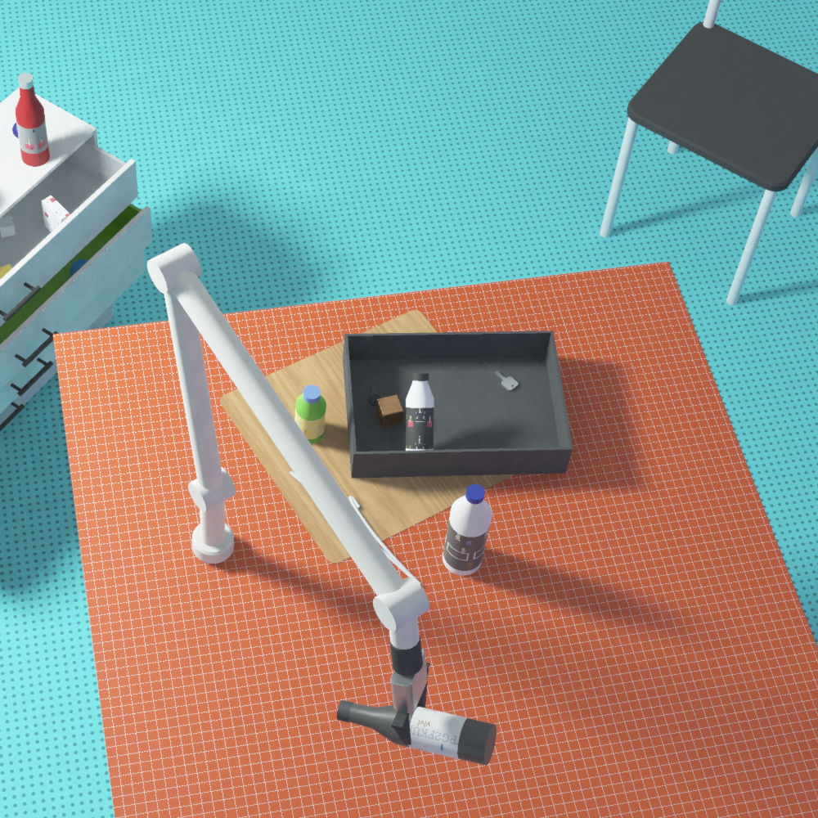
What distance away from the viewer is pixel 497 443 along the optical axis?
123.93 inches

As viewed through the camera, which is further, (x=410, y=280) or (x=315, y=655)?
(x=410, y=280)

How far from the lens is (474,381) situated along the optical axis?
3224mm

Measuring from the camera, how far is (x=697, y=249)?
15.343ft

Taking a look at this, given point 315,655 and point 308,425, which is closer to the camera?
point 315,655

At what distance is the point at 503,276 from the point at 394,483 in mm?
1582

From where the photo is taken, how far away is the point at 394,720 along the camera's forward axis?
249.1 cm

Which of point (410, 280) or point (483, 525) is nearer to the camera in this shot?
point (483, 525)

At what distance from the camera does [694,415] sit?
126.96 inches

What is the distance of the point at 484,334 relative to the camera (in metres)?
3.200

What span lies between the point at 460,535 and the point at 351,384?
37.8cm

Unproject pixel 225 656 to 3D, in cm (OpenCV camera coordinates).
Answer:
(-29.7, 40.0, 286.7)

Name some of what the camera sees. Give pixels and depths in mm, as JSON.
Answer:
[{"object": "bottle", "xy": [311, 413], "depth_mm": 3049}]

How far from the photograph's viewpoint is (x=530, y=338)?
3219 mm

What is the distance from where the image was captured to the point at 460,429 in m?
3.160

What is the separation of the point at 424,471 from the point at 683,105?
1.638 meters

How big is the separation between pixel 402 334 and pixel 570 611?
1.937ft

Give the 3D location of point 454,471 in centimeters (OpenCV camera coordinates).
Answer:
(7.9, 10.9, 309.3)
